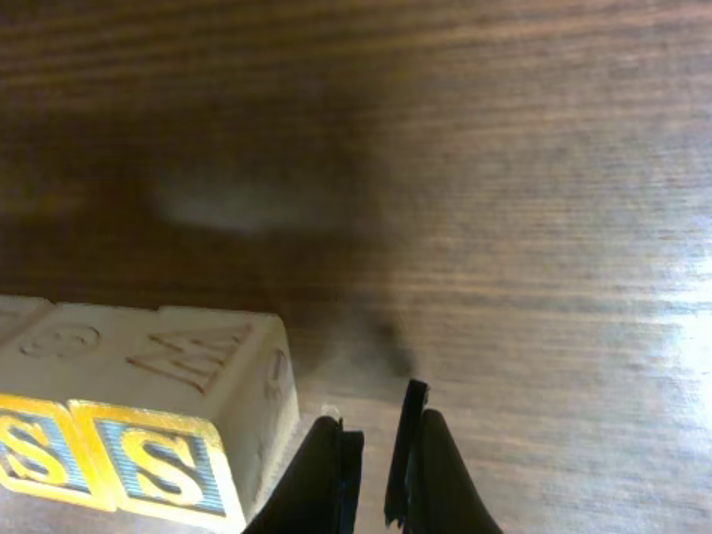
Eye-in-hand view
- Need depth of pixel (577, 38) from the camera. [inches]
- About 2.7 in from the camera.
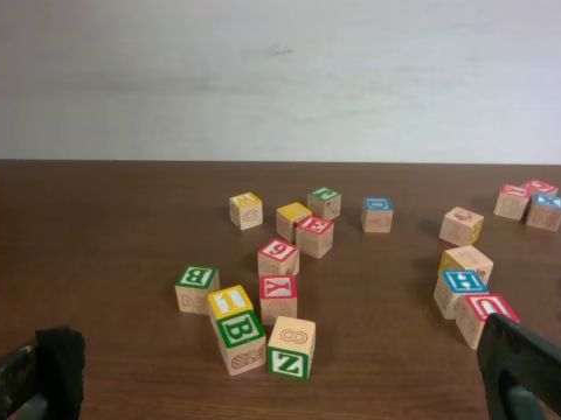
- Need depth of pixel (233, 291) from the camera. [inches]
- About 12.4 in from the camera.
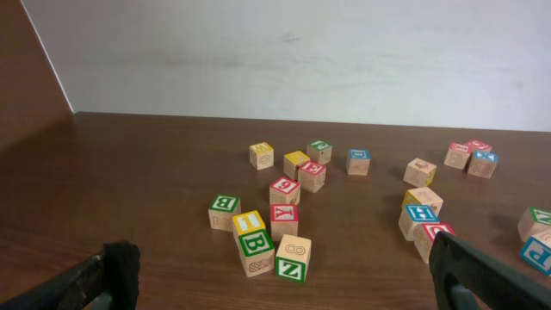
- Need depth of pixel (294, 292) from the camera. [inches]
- About 10.5 in from the camera.
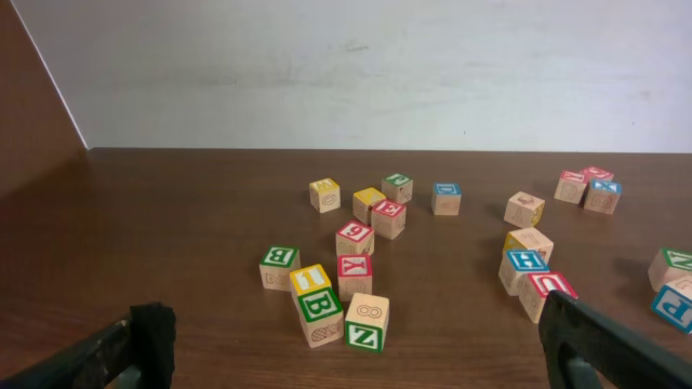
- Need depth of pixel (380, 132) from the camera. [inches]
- About 23.8 in from the camera.
